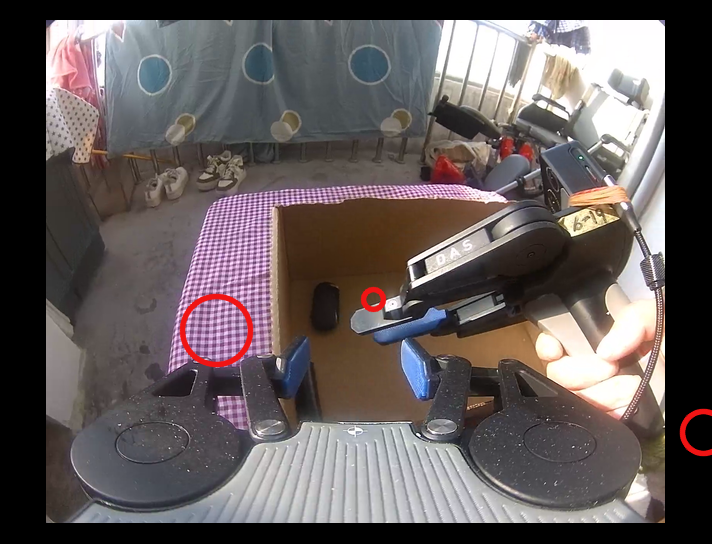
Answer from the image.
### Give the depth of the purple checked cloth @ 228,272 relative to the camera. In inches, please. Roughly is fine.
13 inches

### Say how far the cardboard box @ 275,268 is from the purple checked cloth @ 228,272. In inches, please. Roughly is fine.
6 inches

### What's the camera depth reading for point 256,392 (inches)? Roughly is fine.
3 inches

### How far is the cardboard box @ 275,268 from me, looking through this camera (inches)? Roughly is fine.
8 inches

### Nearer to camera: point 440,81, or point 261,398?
Point 261,398

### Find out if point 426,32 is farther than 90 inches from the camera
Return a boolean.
False

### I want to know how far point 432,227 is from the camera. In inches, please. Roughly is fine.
12 inches

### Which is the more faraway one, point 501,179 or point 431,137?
Point 431,137

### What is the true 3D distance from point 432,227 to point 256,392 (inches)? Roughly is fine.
11 inches

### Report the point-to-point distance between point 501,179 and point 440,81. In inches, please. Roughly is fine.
28 inches

